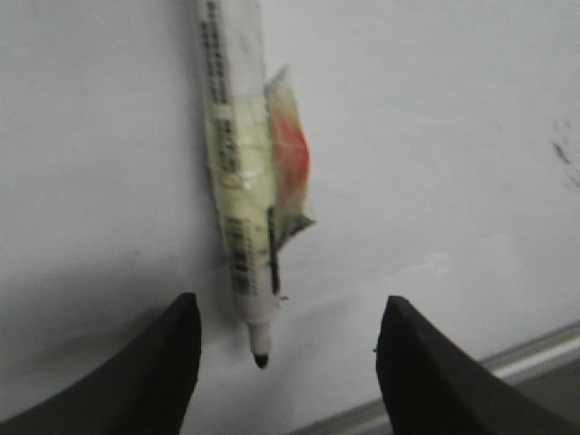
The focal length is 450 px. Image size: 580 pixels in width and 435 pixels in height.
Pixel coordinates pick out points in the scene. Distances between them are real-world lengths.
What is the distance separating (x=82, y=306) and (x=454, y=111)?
0.440ft

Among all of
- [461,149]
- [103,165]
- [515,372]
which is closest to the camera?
[103,165]

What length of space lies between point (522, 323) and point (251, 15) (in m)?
0.173

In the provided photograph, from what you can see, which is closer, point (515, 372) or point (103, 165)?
point (103, 165)

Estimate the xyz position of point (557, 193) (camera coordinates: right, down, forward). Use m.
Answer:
(0.099, -0.002, 0.168)

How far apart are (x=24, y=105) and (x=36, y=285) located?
55 mm

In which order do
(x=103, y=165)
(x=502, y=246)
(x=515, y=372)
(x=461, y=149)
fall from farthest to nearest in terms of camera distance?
(x=515, y=372), (x=502, y=246), (x=461, y=149), (x=103, y=165)

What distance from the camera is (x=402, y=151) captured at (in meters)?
0.146

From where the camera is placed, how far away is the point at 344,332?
174mm

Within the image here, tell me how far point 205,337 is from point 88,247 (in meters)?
0.052

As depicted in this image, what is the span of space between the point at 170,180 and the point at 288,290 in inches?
2.28

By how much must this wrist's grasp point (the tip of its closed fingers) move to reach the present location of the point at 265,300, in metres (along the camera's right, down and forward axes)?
(-0.007, -0.004, 0.012)

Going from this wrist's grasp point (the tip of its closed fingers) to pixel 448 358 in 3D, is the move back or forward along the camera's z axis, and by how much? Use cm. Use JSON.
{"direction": "back", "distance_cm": 3.2}

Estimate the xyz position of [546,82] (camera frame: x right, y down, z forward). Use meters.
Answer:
(0.083, -0.038, 0.147)

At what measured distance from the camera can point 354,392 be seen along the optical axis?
19.0cm

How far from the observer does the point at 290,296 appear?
0.160 meters

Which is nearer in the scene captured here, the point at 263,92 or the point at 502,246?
the point at 263,92

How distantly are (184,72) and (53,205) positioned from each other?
0.054 m

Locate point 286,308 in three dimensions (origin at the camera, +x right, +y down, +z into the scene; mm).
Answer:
(-1, 40, 162)

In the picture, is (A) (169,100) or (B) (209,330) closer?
(A) (169,100)

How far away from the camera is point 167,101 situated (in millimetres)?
124

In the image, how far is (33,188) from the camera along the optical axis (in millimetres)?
126

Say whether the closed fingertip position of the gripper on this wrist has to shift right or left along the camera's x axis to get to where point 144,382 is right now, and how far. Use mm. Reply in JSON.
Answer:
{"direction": "left", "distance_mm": 23}

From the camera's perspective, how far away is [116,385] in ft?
0.236

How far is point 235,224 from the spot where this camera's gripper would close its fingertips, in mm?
30

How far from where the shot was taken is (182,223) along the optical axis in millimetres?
140

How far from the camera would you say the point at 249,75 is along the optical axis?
101mm
